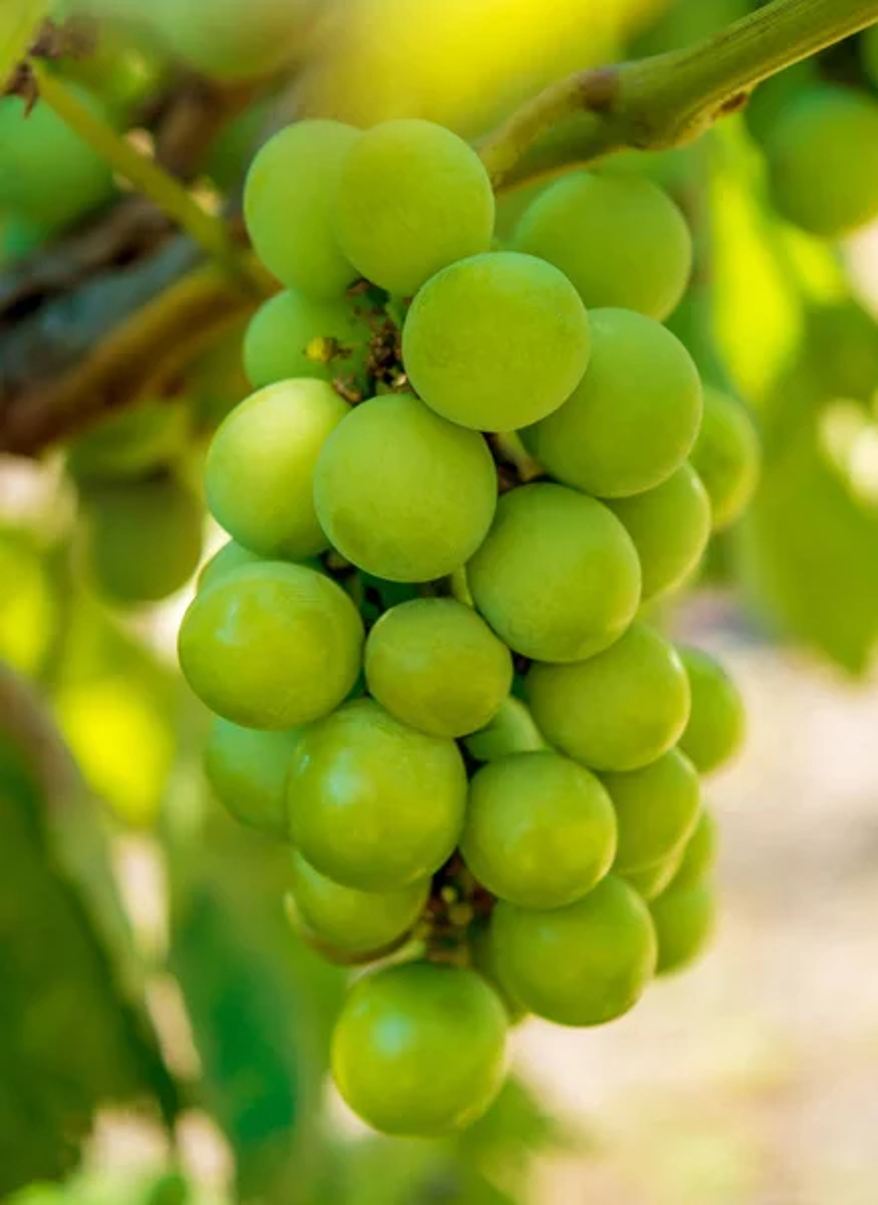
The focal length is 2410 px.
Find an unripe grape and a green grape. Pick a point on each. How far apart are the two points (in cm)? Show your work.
Unripe grape: pixel (374, 798), depth ≈ 26.4 cm
Green grape: pixel (623, 410), depth ≈ 26.6 cm
Offset in the image plane ≈ 5.1 cm
Depth offset = 26.6 - 26.4 = 0.2 cm
Distance = √(offset in the image plane² + depth offset²) = √(5.1² + 0.2²) = 5.1 cm
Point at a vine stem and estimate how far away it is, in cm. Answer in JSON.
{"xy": [151, 181], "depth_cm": 34.6}
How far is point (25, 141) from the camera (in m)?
0.392
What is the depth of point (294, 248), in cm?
28.2
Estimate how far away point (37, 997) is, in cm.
45.7
